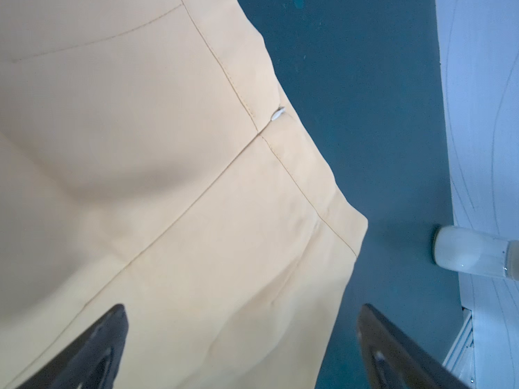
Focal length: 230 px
* **the white bottle at <474, 254> forward offset from fingertips along the tool axis:** 181 millimeters
* **sideways alignment to the white bottle at <474, 254>:** 321 millimeters right
